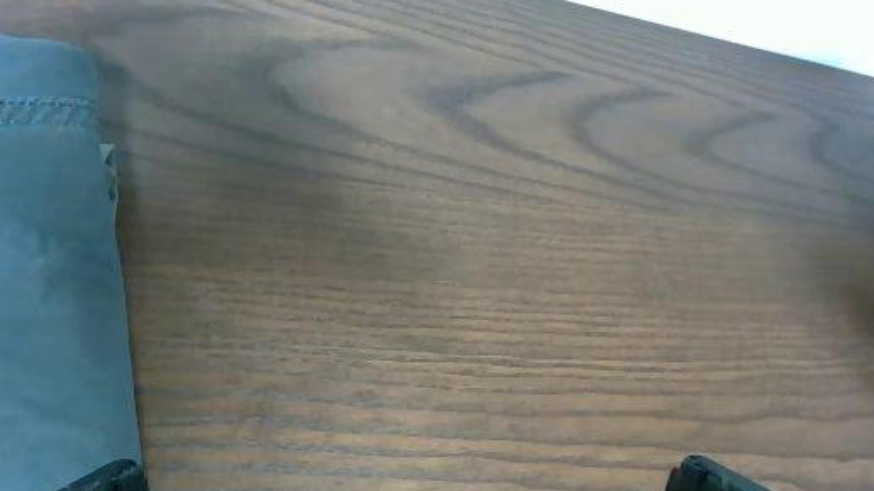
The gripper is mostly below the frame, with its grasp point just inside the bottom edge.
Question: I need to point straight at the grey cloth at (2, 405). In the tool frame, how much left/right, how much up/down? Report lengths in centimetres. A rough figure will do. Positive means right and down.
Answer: [-14, 5]

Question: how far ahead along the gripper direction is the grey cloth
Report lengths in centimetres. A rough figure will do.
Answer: 8

